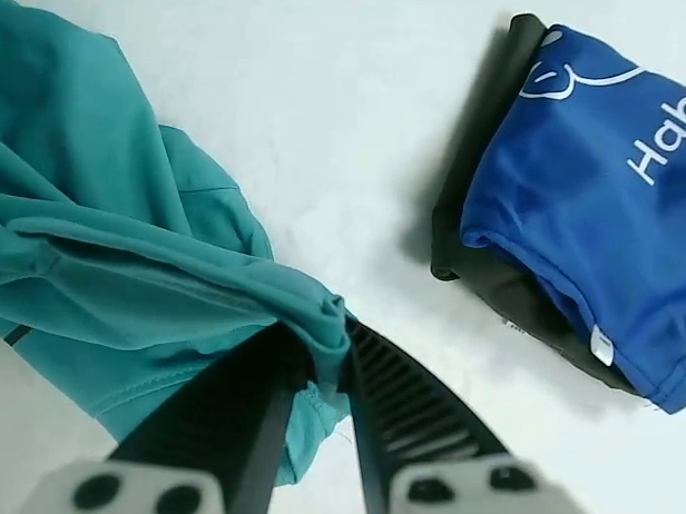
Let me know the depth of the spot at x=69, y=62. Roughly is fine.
197 mm

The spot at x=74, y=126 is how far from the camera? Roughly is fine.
197 mm

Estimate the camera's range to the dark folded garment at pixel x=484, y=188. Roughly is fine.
221 mm

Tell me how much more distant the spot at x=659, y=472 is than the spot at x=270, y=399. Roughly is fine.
166 mm

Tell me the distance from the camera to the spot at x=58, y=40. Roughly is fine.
196 mm

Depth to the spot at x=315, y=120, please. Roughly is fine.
253 mm

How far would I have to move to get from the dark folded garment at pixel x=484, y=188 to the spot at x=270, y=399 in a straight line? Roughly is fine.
154 mm

